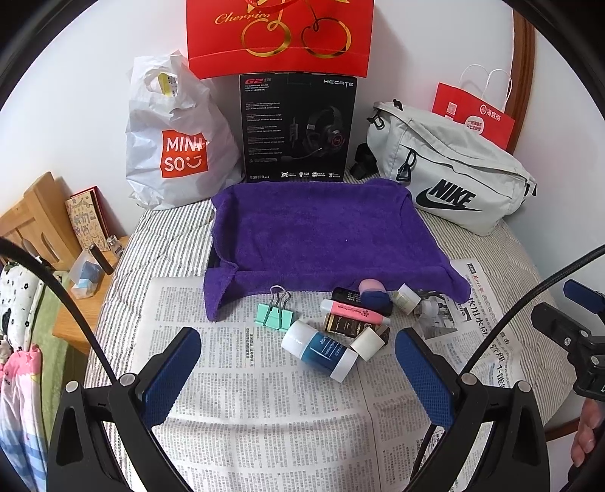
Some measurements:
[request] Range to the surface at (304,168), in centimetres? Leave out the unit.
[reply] 45.3
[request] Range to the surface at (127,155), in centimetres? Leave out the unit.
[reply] 30.9
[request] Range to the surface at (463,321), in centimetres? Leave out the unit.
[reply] 26.7
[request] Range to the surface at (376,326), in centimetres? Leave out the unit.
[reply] 25.9
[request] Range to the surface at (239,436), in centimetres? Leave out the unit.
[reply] 17.6
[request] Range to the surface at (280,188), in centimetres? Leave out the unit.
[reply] 40.3
